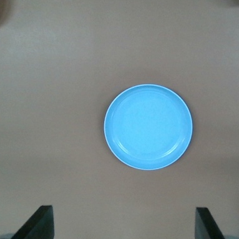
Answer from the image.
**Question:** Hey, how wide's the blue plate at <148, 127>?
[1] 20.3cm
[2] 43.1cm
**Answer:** 1

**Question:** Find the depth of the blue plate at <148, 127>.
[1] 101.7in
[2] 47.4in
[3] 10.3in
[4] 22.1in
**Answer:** 4

